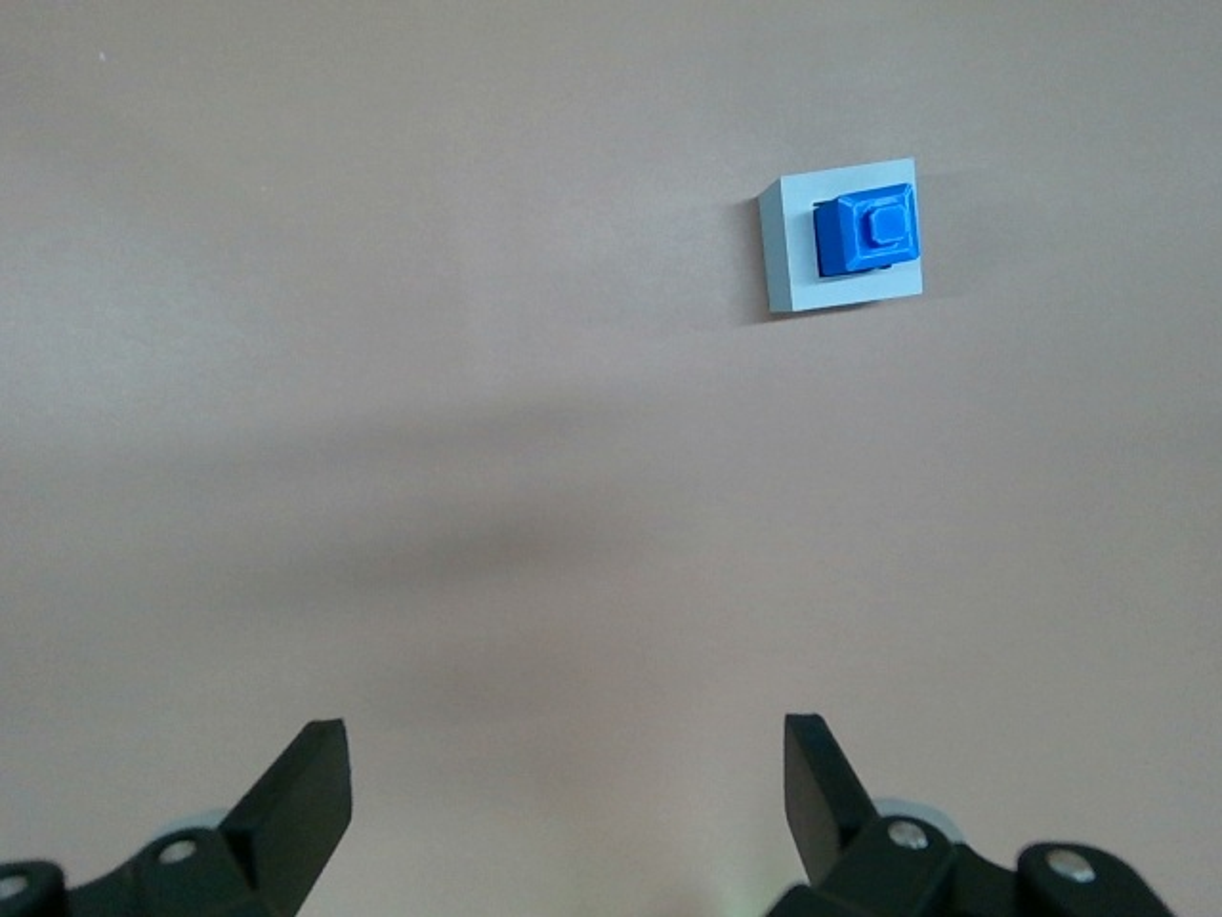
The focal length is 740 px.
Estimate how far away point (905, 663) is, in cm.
63.6
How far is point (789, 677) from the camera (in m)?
0.639
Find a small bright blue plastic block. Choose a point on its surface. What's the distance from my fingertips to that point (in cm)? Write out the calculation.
Where the fingertips would meet: at (573, 712), depth ≈ 15.5 cm
Small bright blue plastic block: at (871, 247), depth ≈ 46.9 cm
Forward = object depth - fingertip depth = 46.9 - 15.5 = 31.4 cm
Right of the fingertips ≈ 17.1 cm
Down from the fingertips ≈ -18.9 cm
Total distance = √(forward² + right² + down²) = √(31.4² + 17.1² + (-18.9)²) = 40.4 cm
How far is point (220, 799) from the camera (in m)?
0.666
